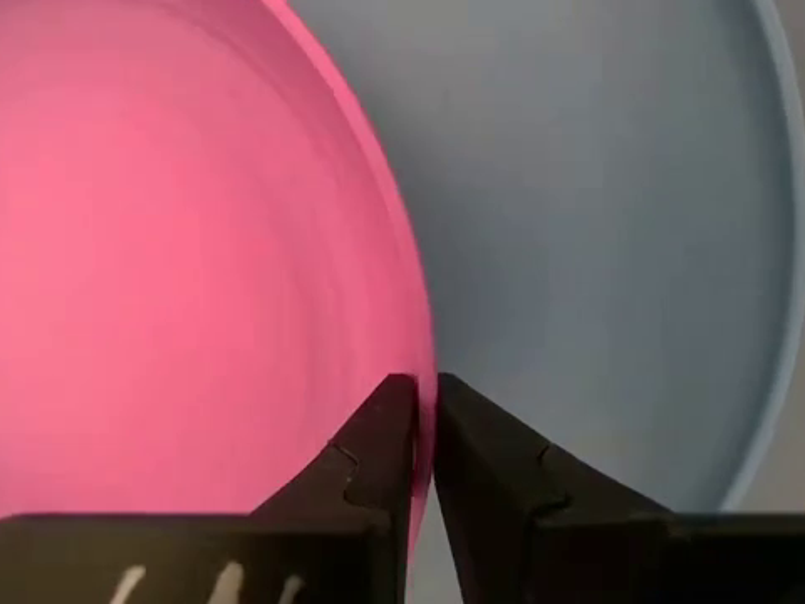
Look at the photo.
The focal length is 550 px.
forward gap from fingertips along the gripper's axis to the translucent pink plate at pixel (x=128, y=302): 4 centimeters
the translucent pink plate at pixel (x=128, y=302) left/right from fingers: left 7 centimeters
